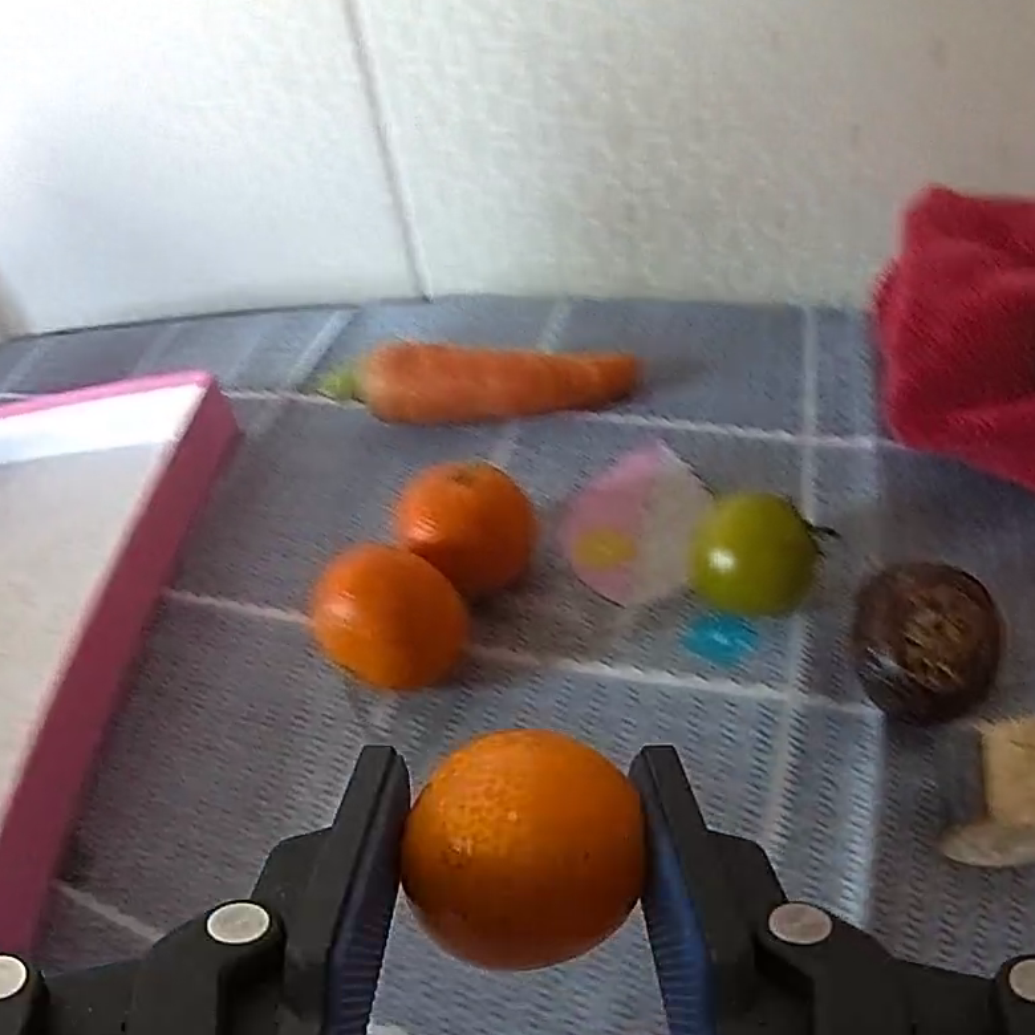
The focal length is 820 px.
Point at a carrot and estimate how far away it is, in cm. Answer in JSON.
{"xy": [404, 382], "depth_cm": 27.9}
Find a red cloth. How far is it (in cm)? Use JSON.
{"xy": [1023, 333], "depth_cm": 20.5}
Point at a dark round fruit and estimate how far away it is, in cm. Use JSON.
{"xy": [928, 633], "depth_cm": 17.9}
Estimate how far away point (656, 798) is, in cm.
10.3
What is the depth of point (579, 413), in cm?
29.1
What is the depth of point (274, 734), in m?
0.216
